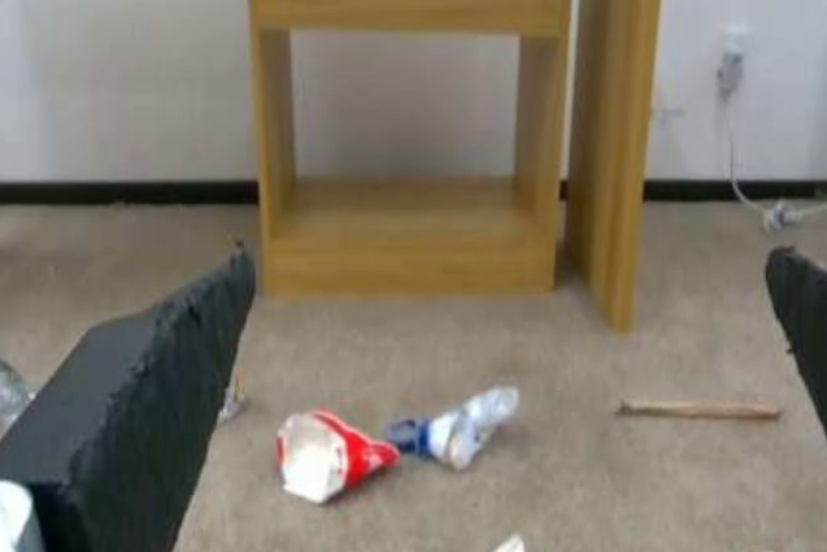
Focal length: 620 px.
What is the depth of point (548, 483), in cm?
82.8
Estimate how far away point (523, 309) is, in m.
1.222
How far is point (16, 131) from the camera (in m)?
1.540
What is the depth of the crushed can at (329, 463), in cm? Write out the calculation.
Actual span ≈ 12.4 cm
Opposite edges: (277, 436), (362, 480)
Span in the image = √((362 − 277)² + (480 − 436)²) = 96 px
Distance from the camera = focal length × actual span / span in the image = 620 × 12.4 / 96 = 80.1 cm
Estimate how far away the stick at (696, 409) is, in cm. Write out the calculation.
Actual span ≈ 25.8 cm
Opposite edges: (618, 407), (780, 412)
Span in the image = √((780 − 618)² + (412 − 407)²) = 162 px
Distance from the camera = focal length × actual span / span in the image = 620 × 25.8 / 162 = 98.7 cm
